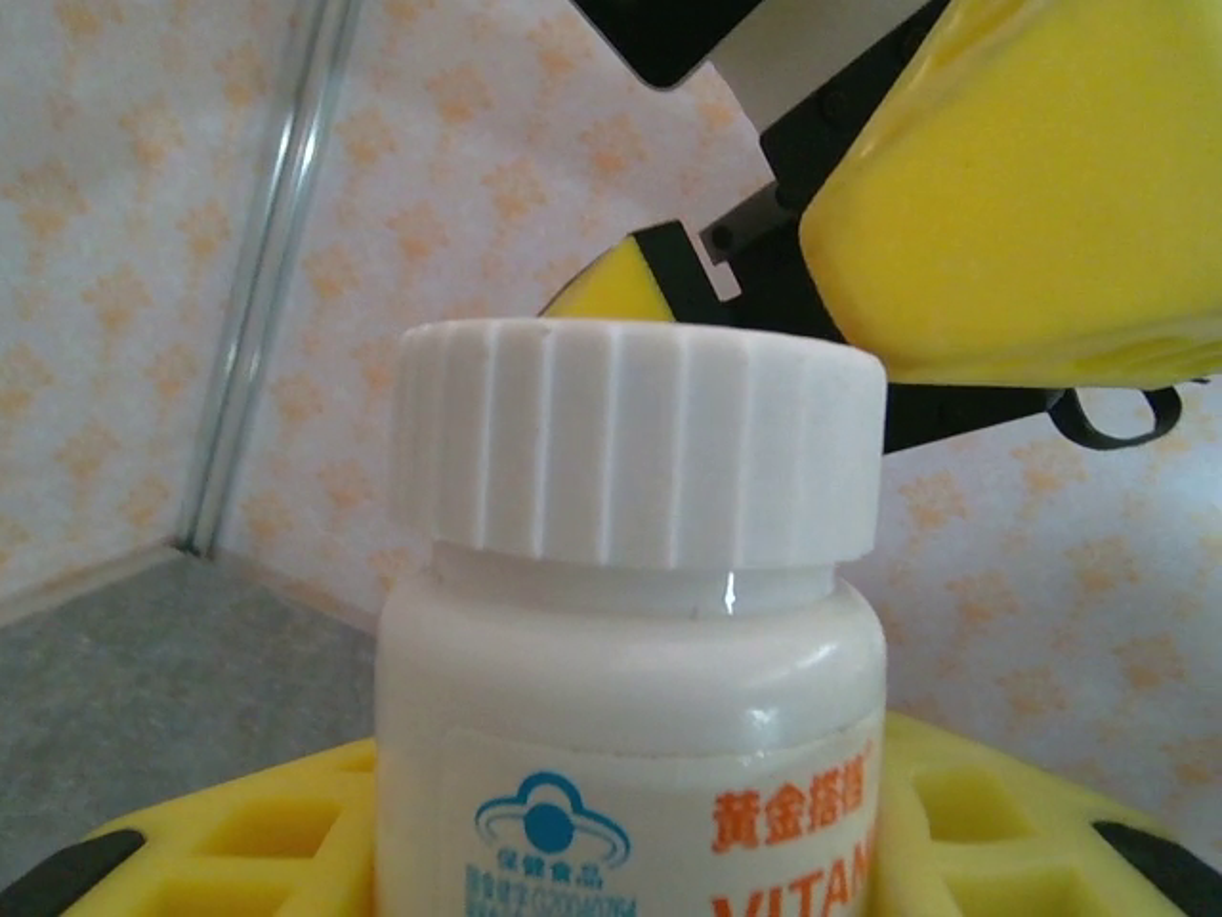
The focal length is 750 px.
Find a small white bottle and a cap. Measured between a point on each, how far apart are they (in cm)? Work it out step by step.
Small white bottle: pixel (634, 667), depth ~ 4.7 cm
Cap: pixel (608, 444), depth ~ 4.6 cm
Difference in the image plane ~ 1.4 cm
Depth difference = 4.7 - 4.6 = 0.1 cm
Straight-line distance = sqrt(difference in the image plane**2 + depth difference**2) = sqrt(1.4**2 + 0.1**2) = 1.4 cm
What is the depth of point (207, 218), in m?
0.612
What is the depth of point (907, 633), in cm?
64.2
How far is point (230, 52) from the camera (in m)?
0.568
